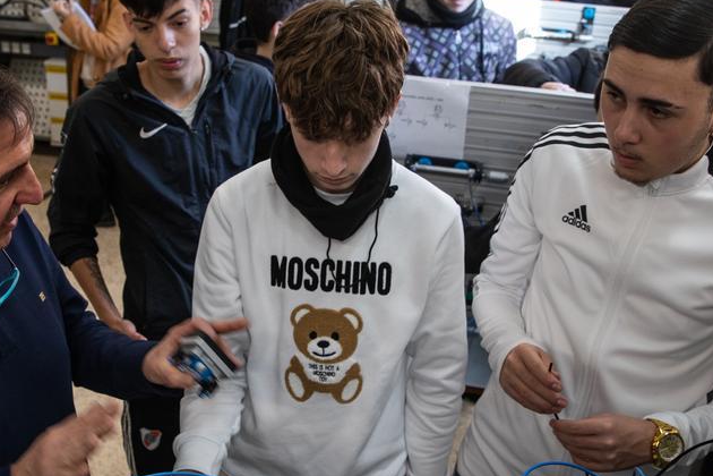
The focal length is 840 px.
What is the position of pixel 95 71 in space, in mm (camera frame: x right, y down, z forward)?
(-1352, -856, 4334)

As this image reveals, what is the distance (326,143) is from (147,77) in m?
0.82

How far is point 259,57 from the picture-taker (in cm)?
259

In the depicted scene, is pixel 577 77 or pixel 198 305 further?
pixel 577 77

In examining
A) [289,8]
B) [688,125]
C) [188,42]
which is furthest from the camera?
[289,8]

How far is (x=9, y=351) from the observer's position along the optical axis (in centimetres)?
111

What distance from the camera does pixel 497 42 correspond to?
9.44 ft

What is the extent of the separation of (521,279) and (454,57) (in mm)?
1524

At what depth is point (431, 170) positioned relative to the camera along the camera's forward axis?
249cm

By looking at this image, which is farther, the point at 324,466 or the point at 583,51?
the point at 583,51

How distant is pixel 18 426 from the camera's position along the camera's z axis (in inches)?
44.3

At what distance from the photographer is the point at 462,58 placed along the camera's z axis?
2825 millimetres

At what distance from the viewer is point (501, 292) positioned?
1.43 m

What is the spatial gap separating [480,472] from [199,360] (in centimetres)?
56

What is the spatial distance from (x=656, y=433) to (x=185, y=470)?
0.64 m

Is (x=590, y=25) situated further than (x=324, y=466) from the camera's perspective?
Yes

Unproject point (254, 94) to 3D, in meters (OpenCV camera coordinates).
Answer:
(-0.24, -0.33, 1.95)

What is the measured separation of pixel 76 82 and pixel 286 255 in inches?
153

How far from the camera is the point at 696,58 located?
1174 mm

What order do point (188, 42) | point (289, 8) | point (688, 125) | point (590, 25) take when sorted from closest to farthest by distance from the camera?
point (688, 125) → point (188, 42) → point (289, 8) → point (590, 25)

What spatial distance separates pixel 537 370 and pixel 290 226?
420mm

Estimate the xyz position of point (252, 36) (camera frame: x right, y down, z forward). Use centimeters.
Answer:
(-33, -63, 267)

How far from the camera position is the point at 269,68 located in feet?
7.37
